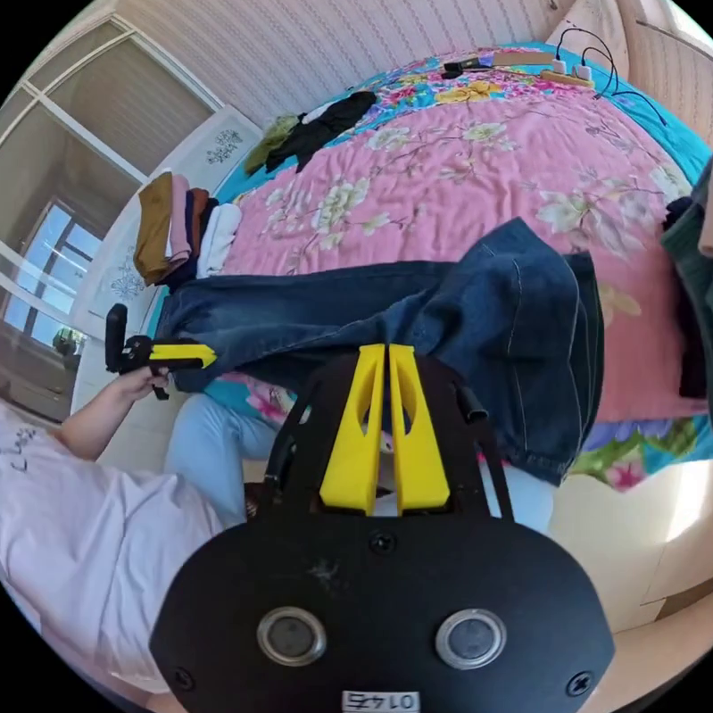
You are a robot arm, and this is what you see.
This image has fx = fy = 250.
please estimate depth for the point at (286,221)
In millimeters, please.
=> 546 mm.
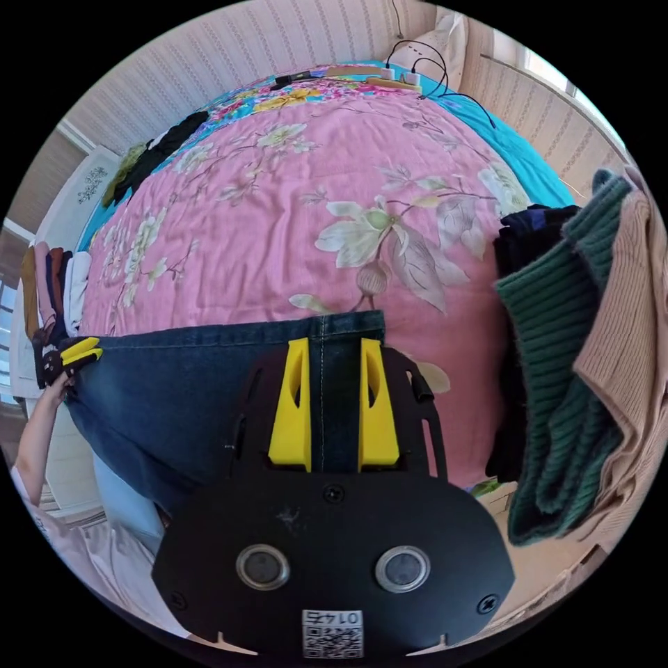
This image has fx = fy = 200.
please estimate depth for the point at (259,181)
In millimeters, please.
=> 188 mm.
